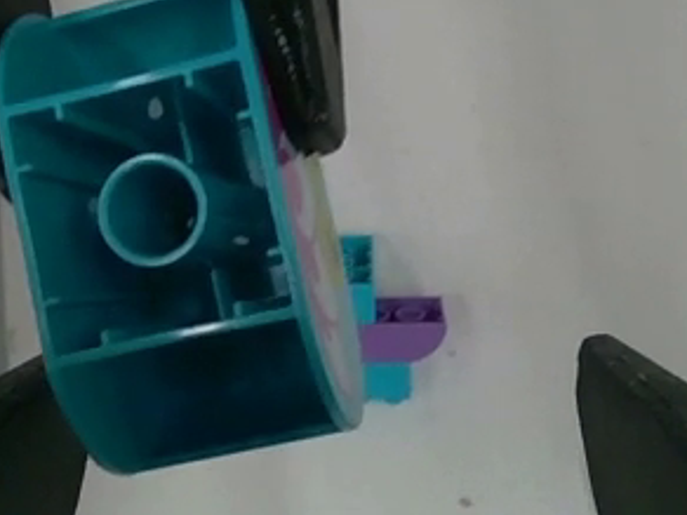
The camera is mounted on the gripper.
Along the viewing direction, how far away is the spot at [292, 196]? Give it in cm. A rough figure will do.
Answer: Roughly 11 cm.
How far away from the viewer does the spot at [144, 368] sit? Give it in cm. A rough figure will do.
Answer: About 12 cm from the camera.
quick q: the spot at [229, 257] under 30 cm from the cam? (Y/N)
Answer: Y
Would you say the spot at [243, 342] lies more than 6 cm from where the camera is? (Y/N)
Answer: Y
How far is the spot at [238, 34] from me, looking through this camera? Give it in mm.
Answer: The depth is 110 mm.
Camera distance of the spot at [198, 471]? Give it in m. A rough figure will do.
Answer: Approximately 0.44 m.
